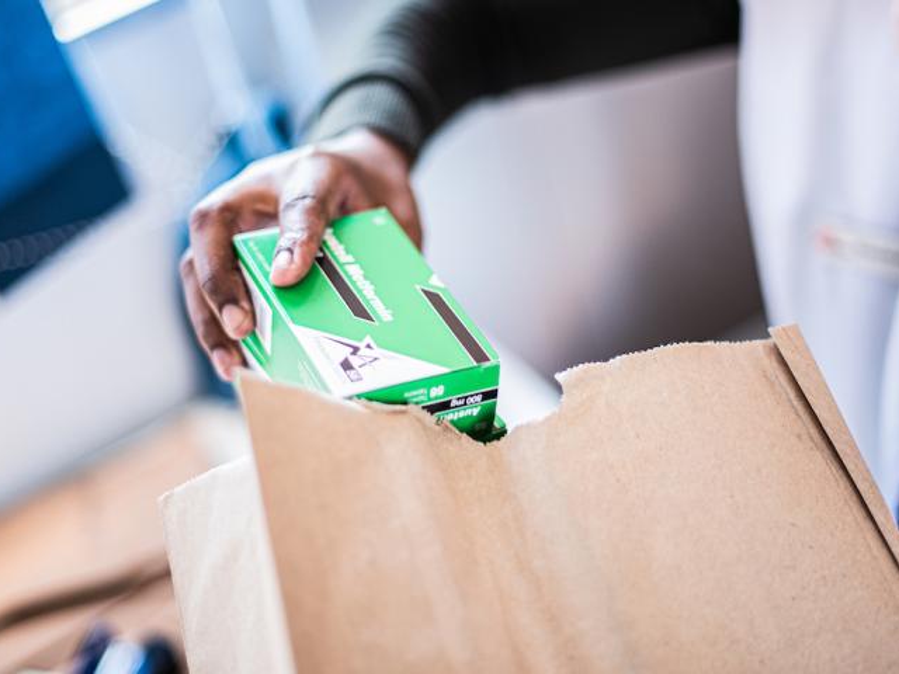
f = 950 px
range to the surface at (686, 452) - 36.9 centimeters.
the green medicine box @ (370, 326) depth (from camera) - 40.9 centimeters.
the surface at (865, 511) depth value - 37.0 centimeters.
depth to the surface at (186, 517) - 39.3 centimeters.
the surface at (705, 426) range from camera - 37.2 centimeters.
